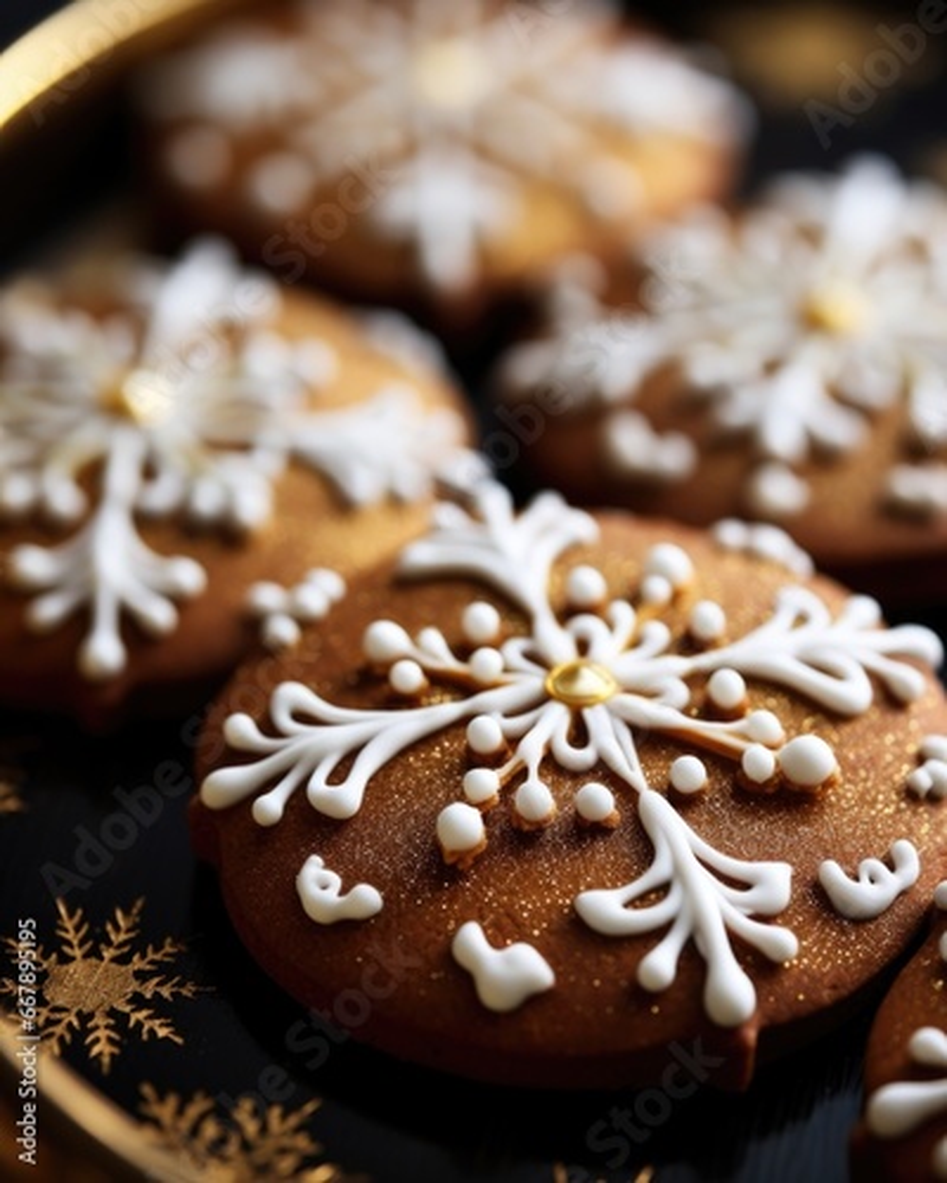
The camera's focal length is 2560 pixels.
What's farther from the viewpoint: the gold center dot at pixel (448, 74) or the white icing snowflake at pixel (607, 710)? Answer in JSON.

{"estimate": "gold center dot"}

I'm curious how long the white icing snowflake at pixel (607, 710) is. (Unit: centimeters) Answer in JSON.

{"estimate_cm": 5.7}

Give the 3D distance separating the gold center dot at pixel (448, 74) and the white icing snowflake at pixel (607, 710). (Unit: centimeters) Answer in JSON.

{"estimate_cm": 10.5}

